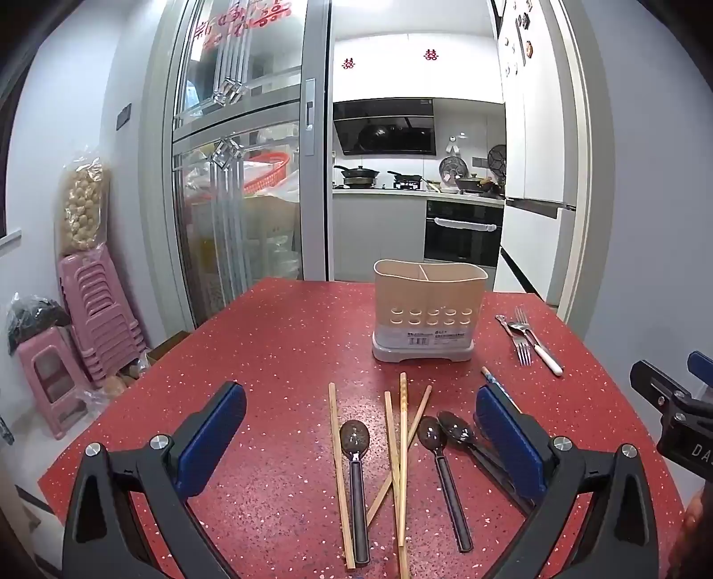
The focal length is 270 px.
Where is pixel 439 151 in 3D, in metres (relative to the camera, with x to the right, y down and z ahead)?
(0.715, -1.370, 2.121)

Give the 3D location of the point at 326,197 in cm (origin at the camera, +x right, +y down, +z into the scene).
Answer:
(-8.5, -27.9, 67.6)

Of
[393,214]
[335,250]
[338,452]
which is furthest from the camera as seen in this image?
[335,250]

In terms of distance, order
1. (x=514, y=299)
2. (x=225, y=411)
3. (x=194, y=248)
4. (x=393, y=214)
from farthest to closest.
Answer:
(x=393, y=214), (x=194, y=248), (x=514, y=299), (x=225, y=411)

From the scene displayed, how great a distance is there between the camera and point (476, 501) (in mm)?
184

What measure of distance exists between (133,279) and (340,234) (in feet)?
5.222

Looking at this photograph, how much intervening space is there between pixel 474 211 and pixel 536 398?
1.792 meters

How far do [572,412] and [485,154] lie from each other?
242.6cm

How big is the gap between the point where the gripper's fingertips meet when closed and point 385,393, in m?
0.197

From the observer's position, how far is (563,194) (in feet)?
1.700

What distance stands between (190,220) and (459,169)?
7.067ft

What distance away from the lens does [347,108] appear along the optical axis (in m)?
1.934

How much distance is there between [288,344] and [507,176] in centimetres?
141.2

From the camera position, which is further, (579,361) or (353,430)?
(579,361)

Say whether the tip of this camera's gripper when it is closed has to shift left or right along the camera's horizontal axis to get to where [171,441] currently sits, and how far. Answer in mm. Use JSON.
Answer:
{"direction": "left", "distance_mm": 57}

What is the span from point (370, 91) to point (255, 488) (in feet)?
8.074

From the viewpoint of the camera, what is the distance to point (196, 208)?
2.775 feet

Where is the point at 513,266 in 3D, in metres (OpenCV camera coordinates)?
(0.678, -0.168, 1.067)

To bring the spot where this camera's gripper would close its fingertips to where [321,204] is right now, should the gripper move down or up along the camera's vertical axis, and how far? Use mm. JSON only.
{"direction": "up", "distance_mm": 288}

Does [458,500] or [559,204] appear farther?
[559,204]

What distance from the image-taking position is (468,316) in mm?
363

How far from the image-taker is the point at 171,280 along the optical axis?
958mm

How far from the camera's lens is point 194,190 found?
32.06 inches

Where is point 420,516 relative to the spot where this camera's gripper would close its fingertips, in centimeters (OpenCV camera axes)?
(5.3, 14.7, 4.8)

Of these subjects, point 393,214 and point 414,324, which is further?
point 393,214

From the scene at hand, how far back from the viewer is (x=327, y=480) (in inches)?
8.50

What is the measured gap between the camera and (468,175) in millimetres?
2117
